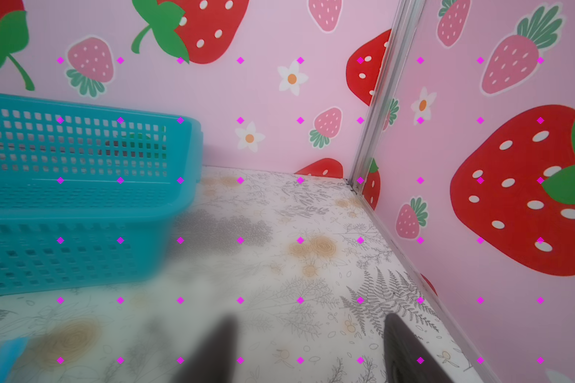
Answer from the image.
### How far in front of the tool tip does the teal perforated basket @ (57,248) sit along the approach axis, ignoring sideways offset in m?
Around 0.102 metres

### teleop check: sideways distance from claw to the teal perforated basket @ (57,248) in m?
Left by 0.207 metres

